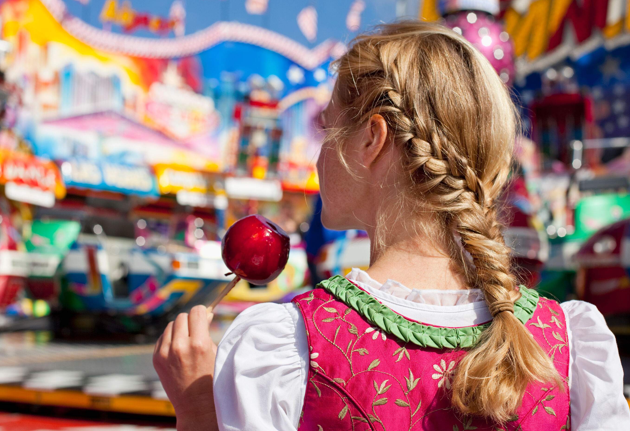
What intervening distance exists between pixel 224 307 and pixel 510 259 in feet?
24.3

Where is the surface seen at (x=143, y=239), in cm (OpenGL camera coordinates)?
(-146, -20, -515)

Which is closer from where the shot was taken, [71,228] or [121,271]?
[121,271]

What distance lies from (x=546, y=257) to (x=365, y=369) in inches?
181

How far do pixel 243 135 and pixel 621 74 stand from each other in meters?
7.63

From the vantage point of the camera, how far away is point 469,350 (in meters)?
0.71

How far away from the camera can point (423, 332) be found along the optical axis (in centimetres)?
70

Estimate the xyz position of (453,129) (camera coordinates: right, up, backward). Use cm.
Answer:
(17, 10, -74)

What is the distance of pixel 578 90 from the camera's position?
8.81 metres

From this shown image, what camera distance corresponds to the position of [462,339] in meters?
0.71

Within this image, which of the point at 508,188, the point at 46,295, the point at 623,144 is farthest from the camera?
the point at 623,144

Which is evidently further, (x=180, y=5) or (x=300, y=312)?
(x=180, y=5)

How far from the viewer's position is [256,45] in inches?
576

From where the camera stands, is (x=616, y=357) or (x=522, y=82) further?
(x=522, y=82)

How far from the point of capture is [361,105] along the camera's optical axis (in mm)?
764

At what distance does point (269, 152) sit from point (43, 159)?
14.2 feet

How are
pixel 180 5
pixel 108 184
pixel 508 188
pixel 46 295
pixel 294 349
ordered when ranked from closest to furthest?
pixel 294 349
pixel 508 188
pixel 46 295
pixel 108 184
pixel 180 5

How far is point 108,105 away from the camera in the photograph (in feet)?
42.1

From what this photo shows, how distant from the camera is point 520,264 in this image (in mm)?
3574

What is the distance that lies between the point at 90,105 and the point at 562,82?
9.11 metres

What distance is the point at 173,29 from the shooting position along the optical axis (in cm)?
1435

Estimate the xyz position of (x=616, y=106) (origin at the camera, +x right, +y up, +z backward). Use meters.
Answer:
(6.20, 2.23, -12.37)

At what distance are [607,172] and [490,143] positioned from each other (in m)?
12.4
